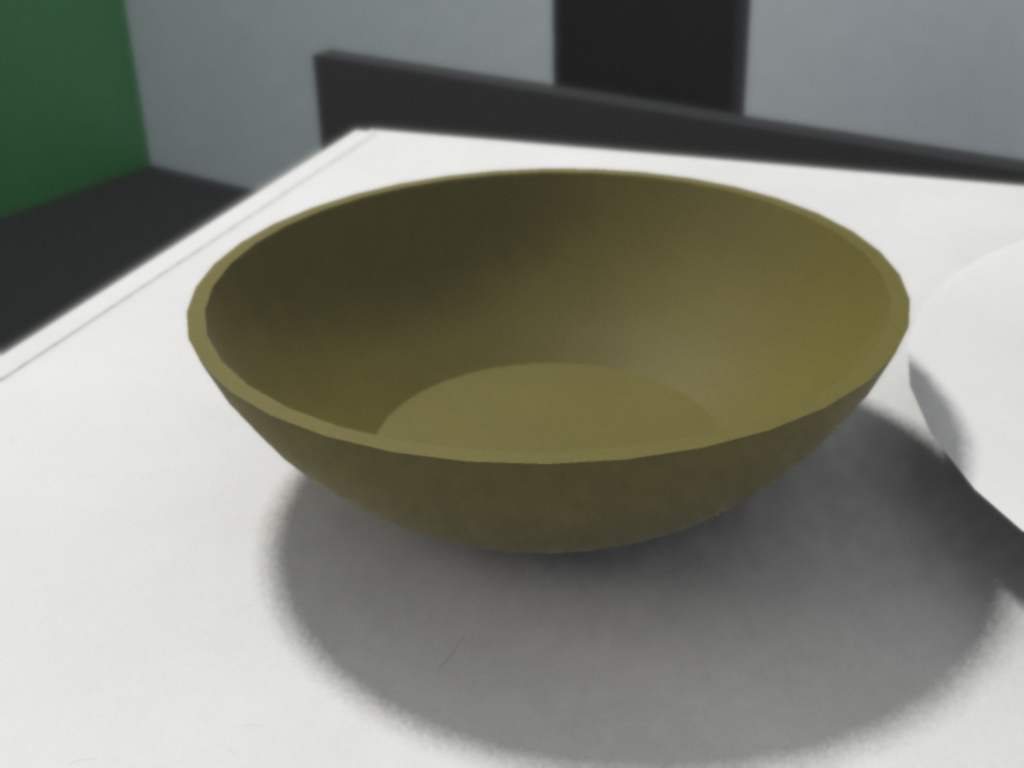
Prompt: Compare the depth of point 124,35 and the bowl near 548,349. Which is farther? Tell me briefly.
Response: Point 124,35 is farther.

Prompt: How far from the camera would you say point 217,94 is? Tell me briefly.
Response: I'd say 382.6 cm.

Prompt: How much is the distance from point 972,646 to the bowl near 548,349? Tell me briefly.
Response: They're about 10.7 cm apart.

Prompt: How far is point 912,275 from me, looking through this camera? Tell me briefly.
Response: Somewhere near 31.0 cm.

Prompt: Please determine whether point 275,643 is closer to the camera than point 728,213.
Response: yes

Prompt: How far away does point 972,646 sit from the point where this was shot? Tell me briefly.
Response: Point 972,646 sits about 19.0 cm away.

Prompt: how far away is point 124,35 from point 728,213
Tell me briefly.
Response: Looks like 400.1 cm.

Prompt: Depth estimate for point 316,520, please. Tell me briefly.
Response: Somewhere near 22.4 cm.

